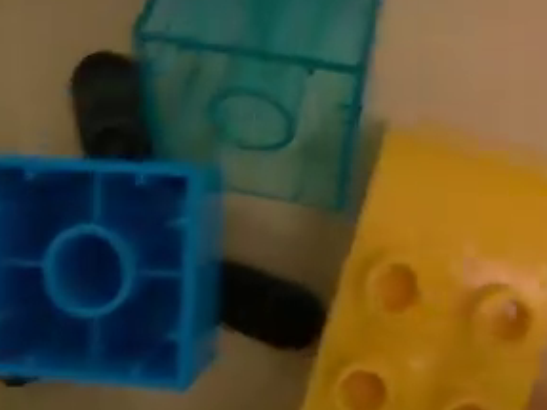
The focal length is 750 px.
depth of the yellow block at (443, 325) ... 108 mm.
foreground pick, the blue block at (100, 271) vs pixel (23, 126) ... The blue block at (100, 271).
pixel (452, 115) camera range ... 126 mm.
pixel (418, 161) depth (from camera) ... 113 mm.
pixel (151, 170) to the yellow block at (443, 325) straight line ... 47 mm.
